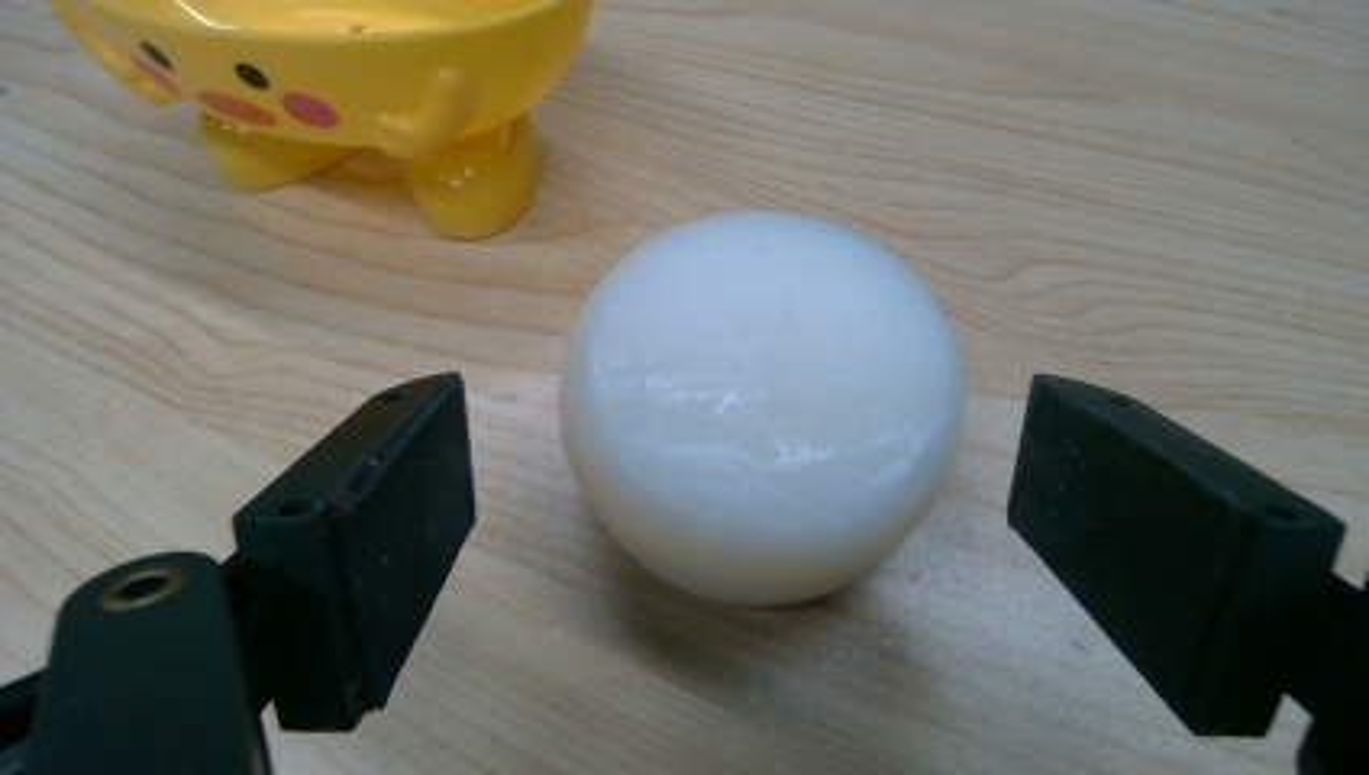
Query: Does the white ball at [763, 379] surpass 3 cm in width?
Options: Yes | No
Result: Yes
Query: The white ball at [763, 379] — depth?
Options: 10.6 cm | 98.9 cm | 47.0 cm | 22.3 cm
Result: 10.6 cm
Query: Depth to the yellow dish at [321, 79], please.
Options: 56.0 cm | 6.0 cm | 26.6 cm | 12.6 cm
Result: 12.6 cm
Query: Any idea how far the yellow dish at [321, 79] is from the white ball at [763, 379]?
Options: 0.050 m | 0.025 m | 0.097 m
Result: 0.097 m
